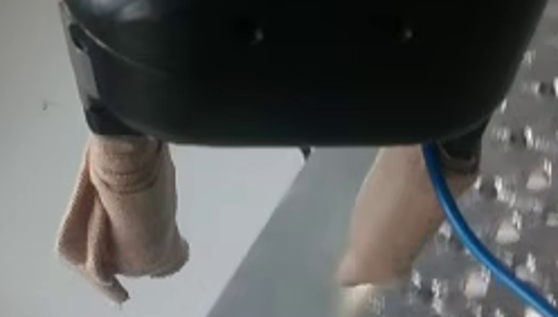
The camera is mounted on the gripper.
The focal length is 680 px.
**Question:** Between the spot at pixel (329, 300) and the spot at pixel (286, 201), how far is it?
A: 1.6 inches
B: 3.3 inches
**Answer:** A: 1.6 inches

**Question:** I'd like the distance from the camera to the spot at pixel (469, 293).
A: 8.4 inches
B: 4.6 inches
**Answer:** A: 8.4 inches

**Question:** How far is the spot at pixel (286, 201) from me, looking through this camera?
A: 17.9 inches
B: 9.7 inches
C: 33.0 inches
**Answer:** B: 9.7 inches

